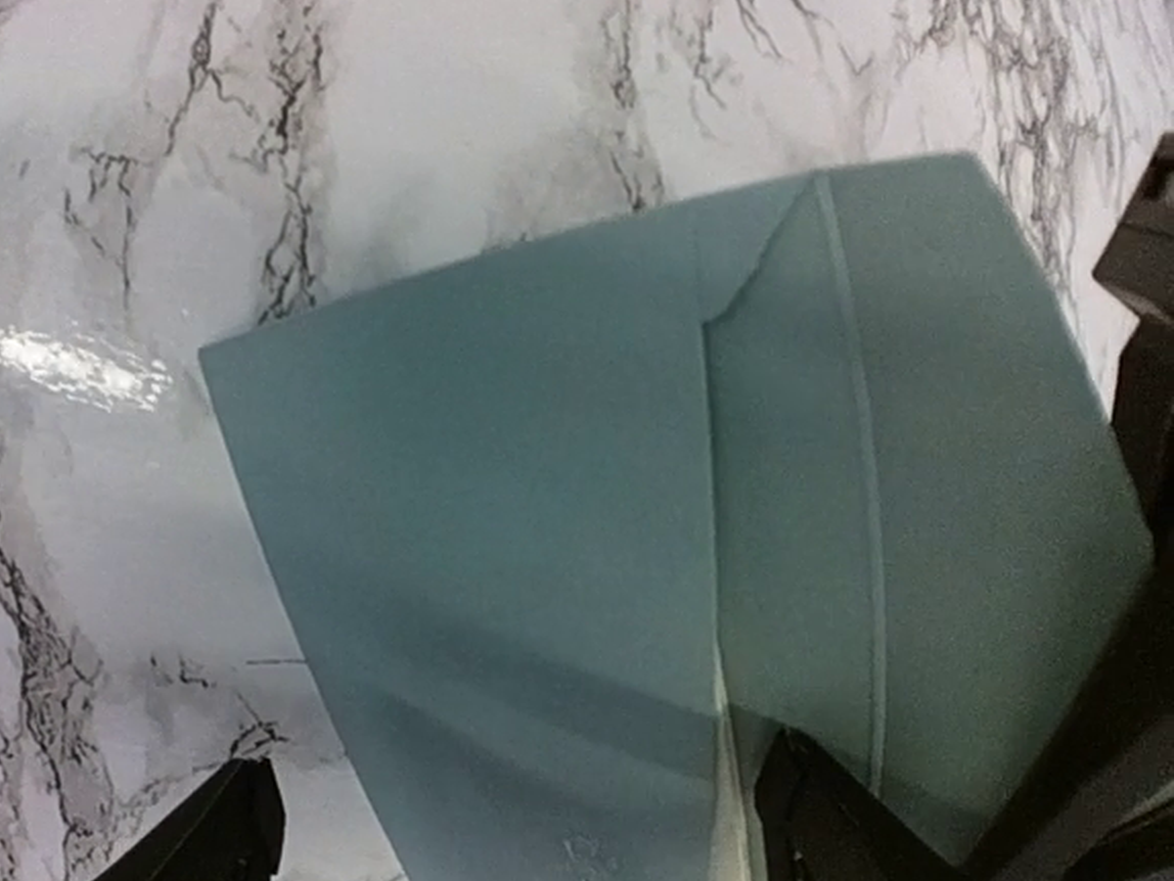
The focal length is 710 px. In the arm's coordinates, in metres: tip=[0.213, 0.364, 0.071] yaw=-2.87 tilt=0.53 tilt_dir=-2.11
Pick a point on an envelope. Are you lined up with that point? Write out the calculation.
Envelope: at (913, 491)
Where the gripper would land: (399, 657)
Gap right in the image: about 0.023 m
Gap up in the image: about 0.050 m
Image right, in the arm's axes = (cos(yaw), sin(yaw)) = (cos(-2.87), sin(-2.87)) = (-0.963, -0.268)
Image up, in the arm's axes = (-sin(yaw), cos(yaw)) = (0.268, -0.963)
Move = gap right * image right + gap up * image up = 0.023 * (-0.963, -0.268) + 0.050 * (0.268, -0.963) = (-0.009, -0.054) m
Goal = tip + move = (0.213, 0.364) + (-0.009, -0.054) = (0.204, 0.310) m
Distance to move = sqrt((-0.009)^2 + (-0.054)^2) = 0.055 m
Lined up (within 0.02 m)? 0.055 >= 0.02, so no
